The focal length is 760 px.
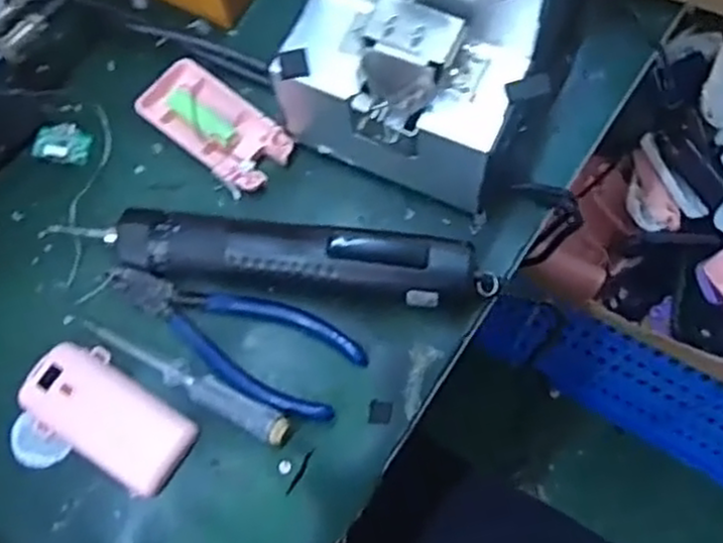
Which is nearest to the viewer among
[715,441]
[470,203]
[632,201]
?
[470,203]

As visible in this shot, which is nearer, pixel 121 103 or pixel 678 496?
pixel 121 103

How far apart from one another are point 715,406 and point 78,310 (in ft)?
2.433

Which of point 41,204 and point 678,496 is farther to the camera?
point 678,496

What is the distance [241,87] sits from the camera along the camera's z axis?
18.70 inches

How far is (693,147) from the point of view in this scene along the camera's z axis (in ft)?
2.482

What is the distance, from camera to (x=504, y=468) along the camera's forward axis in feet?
3.470

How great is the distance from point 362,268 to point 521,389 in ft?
2.454

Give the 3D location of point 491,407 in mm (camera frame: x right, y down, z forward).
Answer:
(186, 193, 1075)

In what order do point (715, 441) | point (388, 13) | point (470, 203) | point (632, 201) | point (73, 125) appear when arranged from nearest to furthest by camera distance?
point (388, 13) < point (470, 203) < point (73, 125) < point (632, 201) < point (715, 441)

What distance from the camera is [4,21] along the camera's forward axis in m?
0.431

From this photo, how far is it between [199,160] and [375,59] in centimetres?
14.2

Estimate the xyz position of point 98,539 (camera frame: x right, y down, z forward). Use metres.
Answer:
(-0.136, 0.138, 0.394)

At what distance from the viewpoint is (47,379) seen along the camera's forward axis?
40.8cm

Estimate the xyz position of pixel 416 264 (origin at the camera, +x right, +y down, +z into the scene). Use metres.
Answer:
(0.029, -0.003, 0.400)

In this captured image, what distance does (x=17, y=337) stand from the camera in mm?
430

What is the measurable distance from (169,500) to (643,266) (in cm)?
52.8

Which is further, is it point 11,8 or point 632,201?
point 632,201

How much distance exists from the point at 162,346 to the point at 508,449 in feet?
2.456

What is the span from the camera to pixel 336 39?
391mm

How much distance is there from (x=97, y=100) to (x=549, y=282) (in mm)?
448

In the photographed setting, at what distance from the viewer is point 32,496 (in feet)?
1.310

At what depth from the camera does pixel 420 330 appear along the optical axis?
16.70 inches
